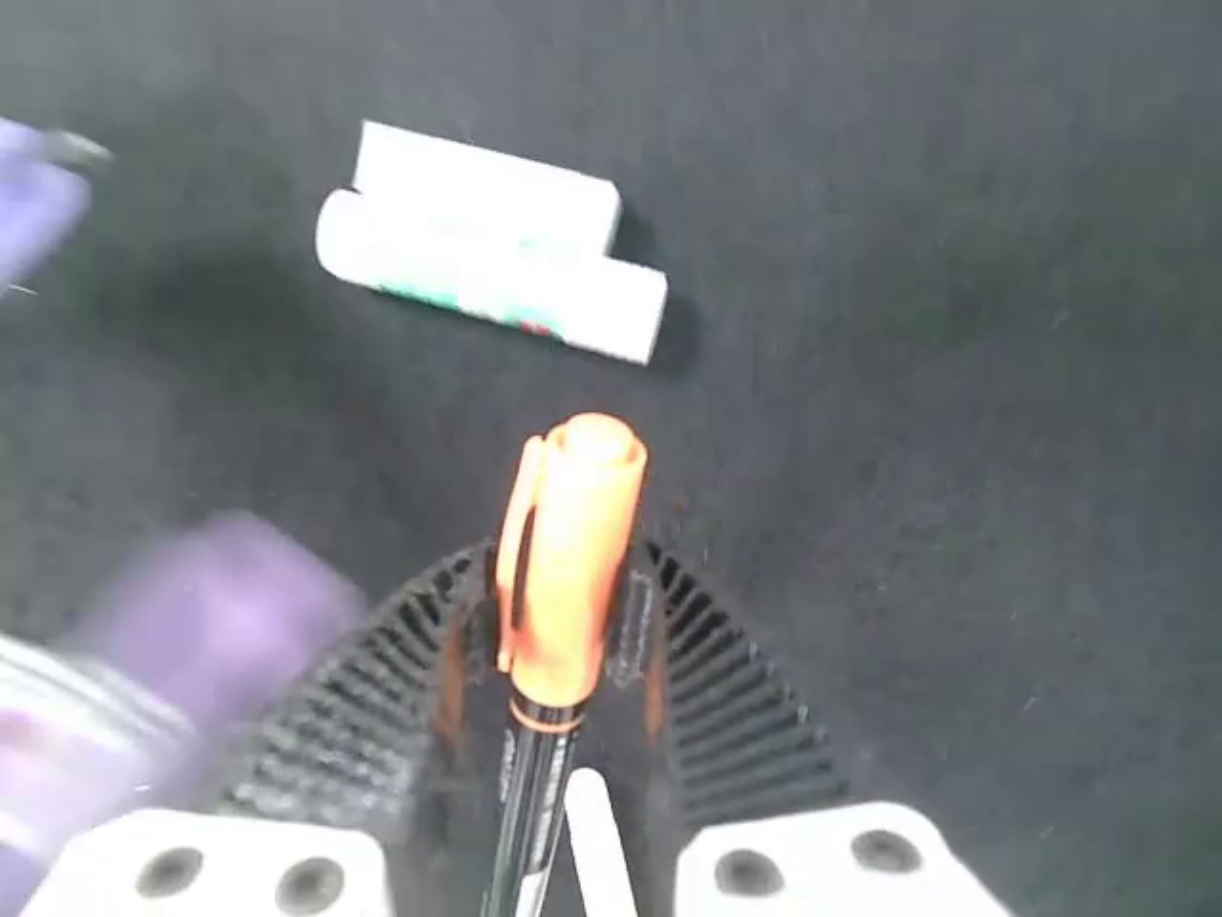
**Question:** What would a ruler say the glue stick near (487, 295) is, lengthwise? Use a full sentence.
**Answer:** The maximum extent of the glue stick near (487, 295) is roughly 3.6 inches.

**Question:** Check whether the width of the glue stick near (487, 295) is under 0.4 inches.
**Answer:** No.

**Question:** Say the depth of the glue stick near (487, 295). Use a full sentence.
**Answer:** Along the camera's viewing axis, the glue stick near (487, 295) is 8.6 inches out.

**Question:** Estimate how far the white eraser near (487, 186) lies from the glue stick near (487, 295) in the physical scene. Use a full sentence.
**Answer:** The distance separating the glue stick near (487, 295) and the white eraser near (487, 186) is roughly 1.1 inches.

